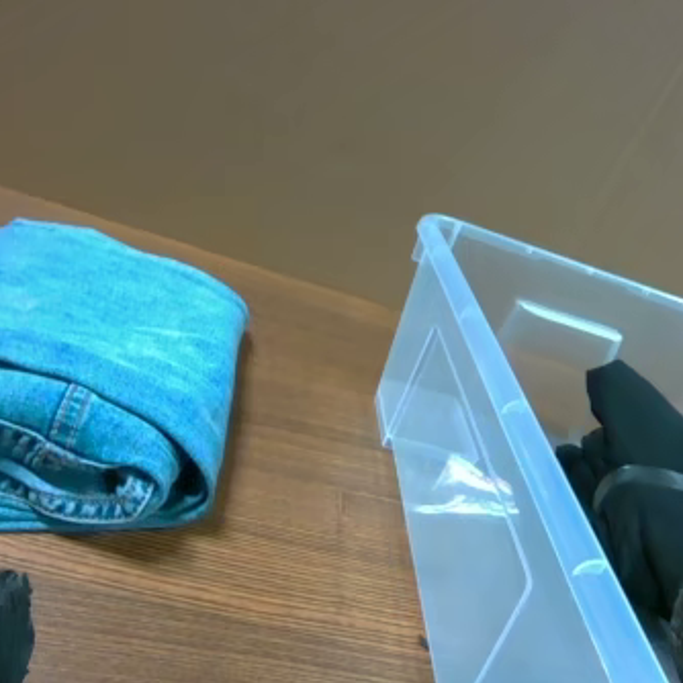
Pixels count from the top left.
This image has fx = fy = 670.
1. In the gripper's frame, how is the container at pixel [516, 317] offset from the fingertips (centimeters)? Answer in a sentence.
It's 11.2 cm right, 10.5 cm down and 37.6 cm forward in the gripper's frame.
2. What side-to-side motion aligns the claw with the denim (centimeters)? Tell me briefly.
Roughly 14.4 cm left.
